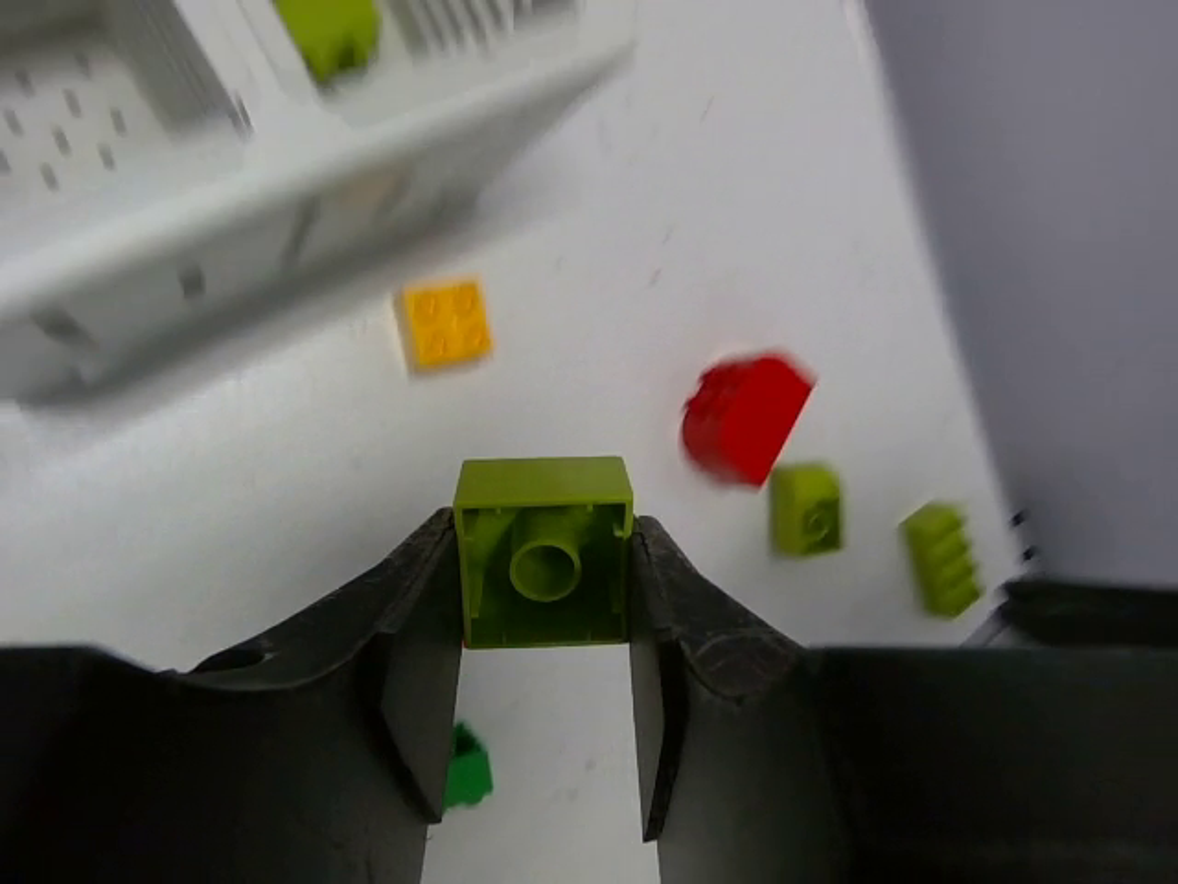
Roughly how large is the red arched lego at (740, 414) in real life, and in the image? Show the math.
True size ≈ 6.4 cm
Edge pixels: (711, 473), (771, 353)
Size in pixels = √((771 − 711)² + (473 − 353)²) = 134 px
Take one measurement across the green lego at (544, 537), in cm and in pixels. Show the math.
True size ≈ 3.4 cm
Edge pixels: (542, 458), (547, 644)
Size in pixels = √((547 − 542)² + (644 − 458)²) = 186 px
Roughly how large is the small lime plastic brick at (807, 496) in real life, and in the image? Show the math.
True size ≈ 4.8 cm
Edge pixels: (807, 465), (807, 555)
Size in pixels = 555 − 465 = 90 px
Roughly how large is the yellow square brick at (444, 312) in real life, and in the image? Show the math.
True size ≈ 3.1 cm
Edge pixels: (440, 284), (453, 363)
Size in pixels = √((453 − 440)² + (363 − 284)²) = 80 px
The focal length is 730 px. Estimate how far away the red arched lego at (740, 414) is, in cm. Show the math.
Distance = focal length × true size ÷ size in pixels = 730 × 6.4 ÷ 134 = 34.9 cm
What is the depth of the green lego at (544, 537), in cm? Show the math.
Distance = focal length × true size ÷ size in pixels = 730 × 3.4 ÷ 186 = 13.3 cm
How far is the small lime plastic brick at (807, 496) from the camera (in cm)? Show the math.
Distance = focal length × true size ÷ size in pixels = 730 × 4.8 ÷ 90 = 38.9 cm
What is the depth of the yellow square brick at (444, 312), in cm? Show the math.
Distance = focal length × true size ÷ size in pixels = 730 × 3.1 ÷ 80 = 28.3 cm
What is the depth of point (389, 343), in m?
0.294
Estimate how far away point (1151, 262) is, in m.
0.393
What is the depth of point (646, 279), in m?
0.349
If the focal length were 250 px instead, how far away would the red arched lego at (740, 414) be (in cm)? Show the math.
Distance = focal length × true size ÷ size in pixels = 250 × 6.4 ÷ 134 = 11.9 cm
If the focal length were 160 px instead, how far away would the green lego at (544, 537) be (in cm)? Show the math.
Distance = focal length × true size ÷ size in pixels = 160 × 3.4 ÷ 186 = 2.9 cm
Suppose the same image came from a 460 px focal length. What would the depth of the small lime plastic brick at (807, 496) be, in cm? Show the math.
Distance = focal length × true size ÷ size in pixels = 460 × 4.8 ÷ 90 = 24.5 cm
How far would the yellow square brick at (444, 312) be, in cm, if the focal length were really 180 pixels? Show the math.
Distance = focal length × true size ÷ size in pixels = 180 × 3.1 ÷ 80 = 7.0 cm
